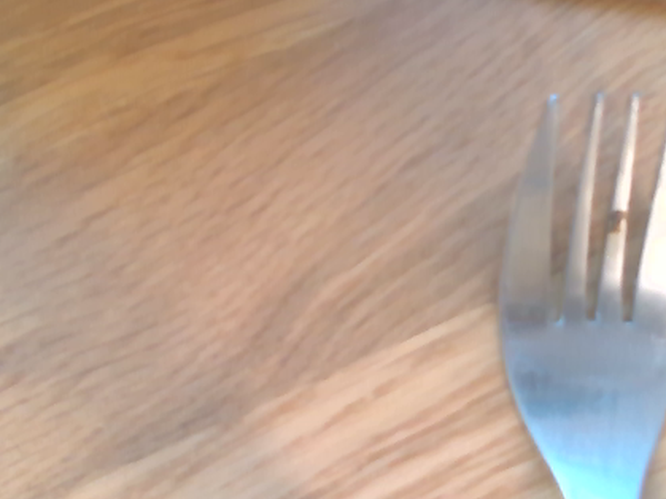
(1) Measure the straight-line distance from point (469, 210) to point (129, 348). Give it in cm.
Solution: 6 centimetres.
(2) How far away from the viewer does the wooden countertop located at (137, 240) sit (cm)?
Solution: 16 centimetres.
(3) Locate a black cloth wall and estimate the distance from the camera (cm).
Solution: Not in frame.
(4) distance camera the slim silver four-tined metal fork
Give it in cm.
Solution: 15 centimetres.
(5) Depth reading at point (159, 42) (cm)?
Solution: 16 centimetres.
